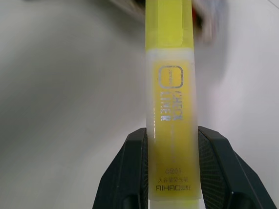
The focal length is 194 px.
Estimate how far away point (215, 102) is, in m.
0.178
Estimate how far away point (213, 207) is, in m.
0.069
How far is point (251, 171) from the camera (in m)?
0.064
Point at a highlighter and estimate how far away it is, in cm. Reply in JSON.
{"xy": [171, 112], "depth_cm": 8.7}
